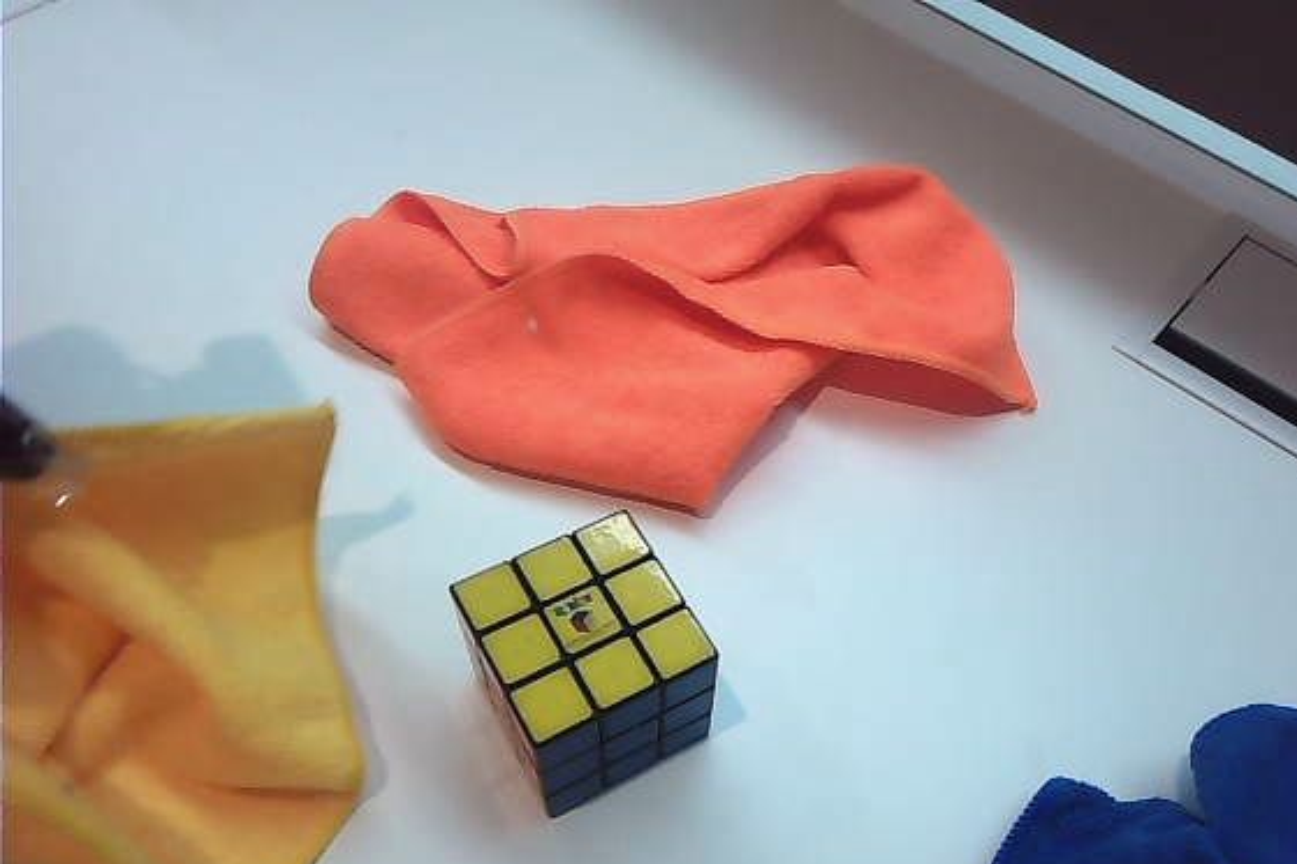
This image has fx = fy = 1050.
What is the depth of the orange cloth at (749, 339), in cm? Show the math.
True size: about 23.9 cm
Edge pixels: (389, 359), (1011, 325)
Apparent size = sqrt((1011 - 389)^2 + (359 - 325)^2) = 623 px
Depth = focal length * true size / apparent size = 1050 * 23.9 / 623 = 40.3 cm
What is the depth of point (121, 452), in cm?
29.0
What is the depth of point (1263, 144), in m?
0.502
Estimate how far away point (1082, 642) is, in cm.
37.5
